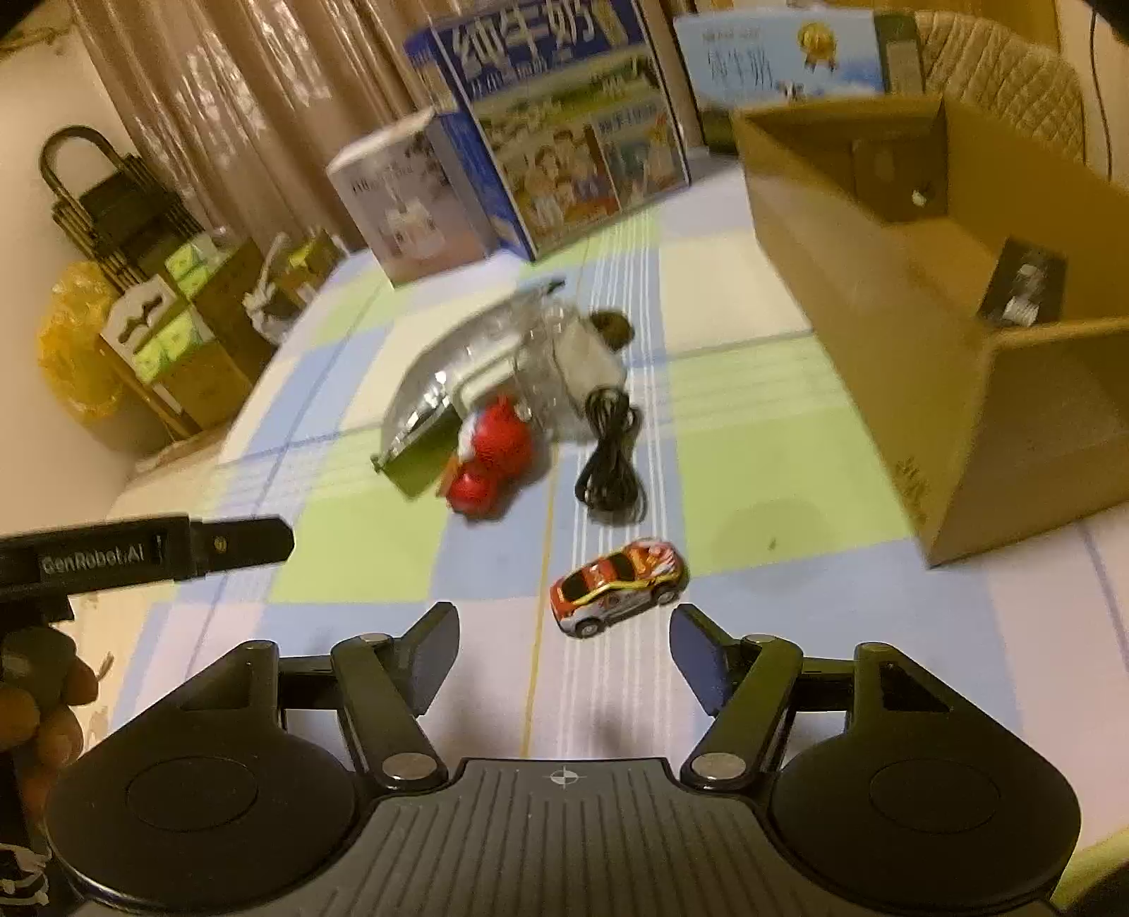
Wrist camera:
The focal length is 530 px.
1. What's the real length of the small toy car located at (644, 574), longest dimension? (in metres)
Probably 0.066 m.
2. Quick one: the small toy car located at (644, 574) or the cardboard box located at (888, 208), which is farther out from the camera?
Farther: the cardboard box
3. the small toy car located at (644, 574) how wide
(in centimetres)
I'd estimate 3.1 cm.
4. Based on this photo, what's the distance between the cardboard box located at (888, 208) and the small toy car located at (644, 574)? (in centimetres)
Estimated: 41.2 cm.
